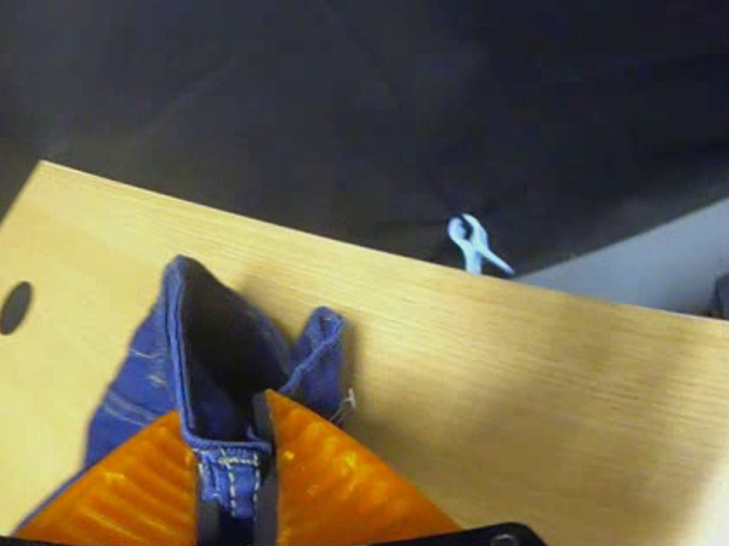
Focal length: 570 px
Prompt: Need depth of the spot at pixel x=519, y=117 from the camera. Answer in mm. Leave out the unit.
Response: 569

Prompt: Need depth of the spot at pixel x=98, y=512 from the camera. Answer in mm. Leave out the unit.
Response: 88

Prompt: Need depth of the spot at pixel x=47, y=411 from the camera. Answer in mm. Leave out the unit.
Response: 288

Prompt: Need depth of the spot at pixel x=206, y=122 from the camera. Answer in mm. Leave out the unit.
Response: 545

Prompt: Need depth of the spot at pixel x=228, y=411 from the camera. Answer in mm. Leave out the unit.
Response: 138

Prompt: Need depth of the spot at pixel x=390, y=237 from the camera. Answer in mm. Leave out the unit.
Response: 753

